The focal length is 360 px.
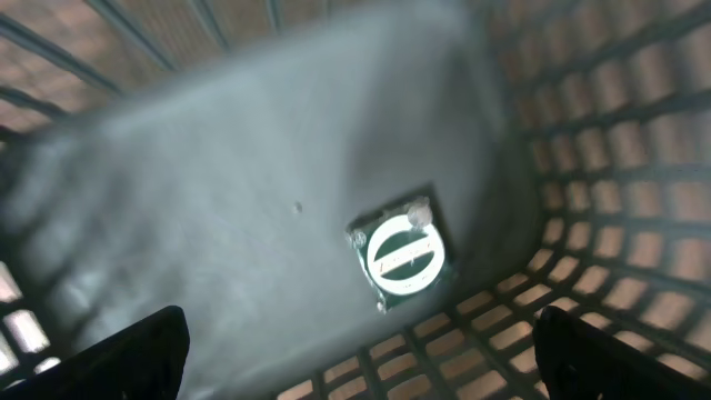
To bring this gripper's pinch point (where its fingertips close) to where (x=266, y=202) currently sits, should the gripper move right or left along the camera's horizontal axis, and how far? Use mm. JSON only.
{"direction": "left", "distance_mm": 65}

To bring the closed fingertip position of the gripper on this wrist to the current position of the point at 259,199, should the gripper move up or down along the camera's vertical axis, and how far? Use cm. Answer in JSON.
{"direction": "up", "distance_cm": 3.4}

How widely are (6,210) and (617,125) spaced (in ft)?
1.240

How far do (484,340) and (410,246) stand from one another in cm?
8.1

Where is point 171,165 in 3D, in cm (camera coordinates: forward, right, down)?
(24.7, -12.9, -2.4)

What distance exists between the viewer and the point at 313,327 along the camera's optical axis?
271 mm

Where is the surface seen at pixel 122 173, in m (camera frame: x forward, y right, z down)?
(0.243, -0.160, -0.018)

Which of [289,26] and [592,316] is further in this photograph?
[289,26]

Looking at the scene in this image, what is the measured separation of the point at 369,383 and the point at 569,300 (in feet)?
0.458

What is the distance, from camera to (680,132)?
0.576 feet

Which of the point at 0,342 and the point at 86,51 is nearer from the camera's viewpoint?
the point at 86,51

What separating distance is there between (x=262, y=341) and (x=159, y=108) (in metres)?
0.180

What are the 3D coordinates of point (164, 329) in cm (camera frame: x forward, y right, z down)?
(8.5, -4.6, 3.1)

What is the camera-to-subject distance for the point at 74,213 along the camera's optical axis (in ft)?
0.788

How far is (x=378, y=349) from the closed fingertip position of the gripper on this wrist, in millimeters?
181

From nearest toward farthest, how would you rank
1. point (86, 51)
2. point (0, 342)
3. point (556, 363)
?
point (556, 363), point (86, 51), point (0, 342)

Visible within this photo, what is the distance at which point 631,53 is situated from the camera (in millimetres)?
179

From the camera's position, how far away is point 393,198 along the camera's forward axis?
0.898 ft

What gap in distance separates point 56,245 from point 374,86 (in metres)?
0.245

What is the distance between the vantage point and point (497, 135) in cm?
28.3

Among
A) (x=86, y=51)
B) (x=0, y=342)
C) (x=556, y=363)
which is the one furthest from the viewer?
(x=0, y=342)

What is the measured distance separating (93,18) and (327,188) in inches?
6.29

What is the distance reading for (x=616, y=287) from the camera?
21.6 cm

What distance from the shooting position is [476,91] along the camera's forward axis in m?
0.278

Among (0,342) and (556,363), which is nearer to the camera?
(556,363)

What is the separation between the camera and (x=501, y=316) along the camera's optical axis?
0.244 meters

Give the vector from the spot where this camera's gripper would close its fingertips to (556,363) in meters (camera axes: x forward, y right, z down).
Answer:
(-0.013, 0.046, 0.004)
